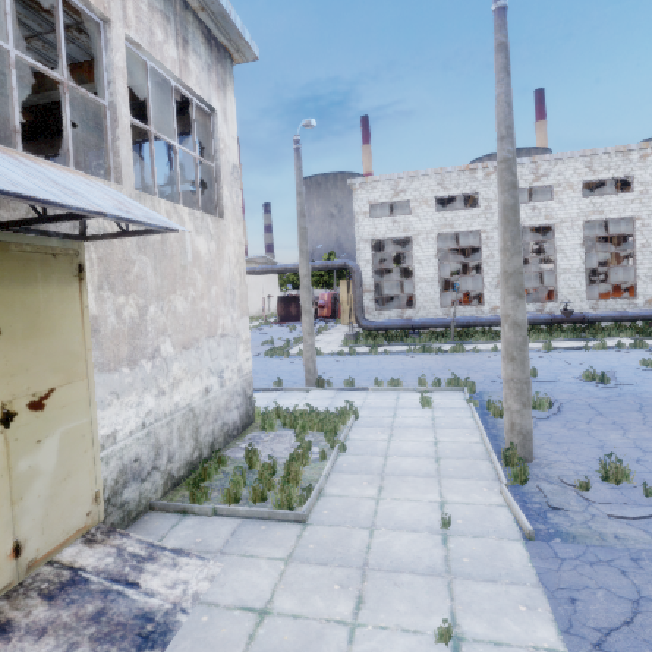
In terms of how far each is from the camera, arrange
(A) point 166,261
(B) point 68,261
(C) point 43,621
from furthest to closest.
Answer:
(A) point 166,261
(B) point 68,261
(C) point 43,621

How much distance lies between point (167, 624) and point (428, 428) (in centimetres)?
792

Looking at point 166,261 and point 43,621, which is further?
point 166,261

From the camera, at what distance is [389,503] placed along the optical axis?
7826 mm

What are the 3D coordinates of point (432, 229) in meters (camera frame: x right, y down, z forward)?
(7.29, -6.80, 33.10)

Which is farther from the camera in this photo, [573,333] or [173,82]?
[573,333]

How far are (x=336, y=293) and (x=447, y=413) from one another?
40365 millimetres

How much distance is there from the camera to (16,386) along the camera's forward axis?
5162 millimetres

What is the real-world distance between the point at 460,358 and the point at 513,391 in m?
13.1

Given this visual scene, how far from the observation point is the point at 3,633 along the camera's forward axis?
177 inches

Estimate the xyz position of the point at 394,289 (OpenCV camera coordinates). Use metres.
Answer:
(10.57, -5.97, 75.21)

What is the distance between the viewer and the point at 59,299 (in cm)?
583

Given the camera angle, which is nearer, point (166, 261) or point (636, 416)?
point (166, 261)

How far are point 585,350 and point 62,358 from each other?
22589 millimetres

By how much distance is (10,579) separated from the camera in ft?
16.6

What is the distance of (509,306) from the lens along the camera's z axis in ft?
30.2

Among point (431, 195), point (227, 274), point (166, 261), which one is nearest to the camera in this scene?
point (166, 261)

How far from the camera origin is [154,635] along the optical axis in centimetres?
487

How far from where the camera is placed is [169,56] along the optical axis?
8.82 metres

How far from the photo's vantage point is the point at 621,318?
27.4 meters

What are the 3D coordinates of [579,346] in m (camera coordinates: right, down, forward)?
(11.73, 0.89, 23.05)

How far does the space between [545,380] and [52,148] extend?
17.3m

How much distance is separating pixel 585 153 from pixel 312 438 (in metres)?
29.1
